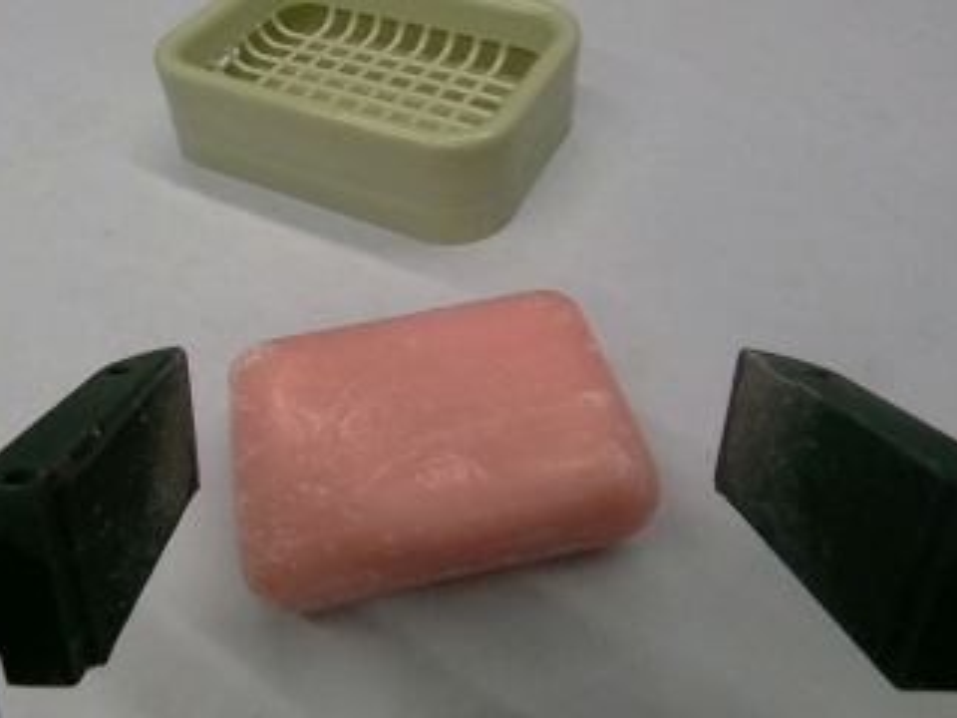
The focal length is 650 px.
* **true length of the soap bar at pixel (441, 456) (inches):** 2.9
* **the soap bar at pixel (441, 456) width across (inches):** 2.1
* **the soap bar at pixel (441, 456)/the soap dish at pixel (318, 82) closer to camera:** soap bar
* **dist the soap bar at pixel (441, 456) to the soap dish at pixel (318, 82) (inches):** 6.0
